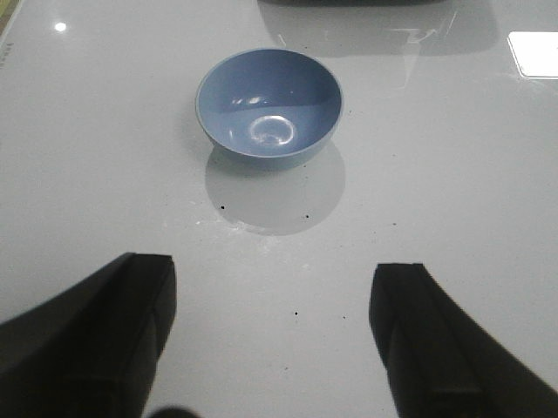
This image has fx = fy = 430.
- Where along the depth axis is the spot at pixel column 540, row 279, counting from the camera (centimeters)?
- It's 35.3 cm away.
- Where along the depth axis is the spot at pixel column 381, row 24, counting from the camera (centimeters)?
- It's 53.0 cm away.
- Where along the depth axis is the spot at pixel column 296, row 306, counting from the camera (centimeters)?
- It's 34.5 cm away.
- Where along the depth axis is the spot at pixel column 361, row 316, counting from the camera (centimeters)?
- It's 33.9 cm away.
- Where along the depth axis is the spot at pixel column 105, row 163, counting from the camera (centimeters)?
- It's 42.4 cm away.
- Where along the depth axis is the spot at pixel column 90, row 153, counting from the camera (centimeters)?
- It's 43.1 cm away.
